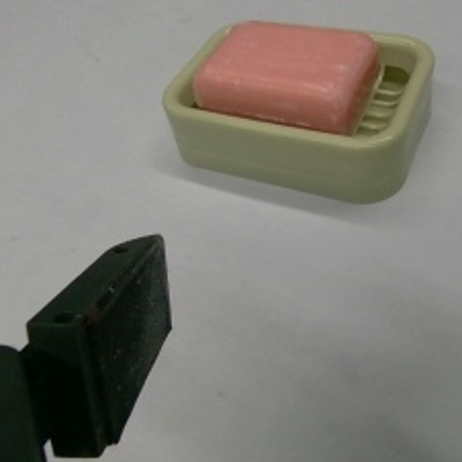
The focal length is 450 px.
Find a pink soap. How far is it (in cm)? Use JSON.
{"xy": [289, 74], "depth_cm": 19.5}
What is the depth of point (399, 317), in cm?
17.1
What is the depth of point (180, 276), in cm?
19.6
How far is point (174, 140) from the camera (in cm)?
25.0
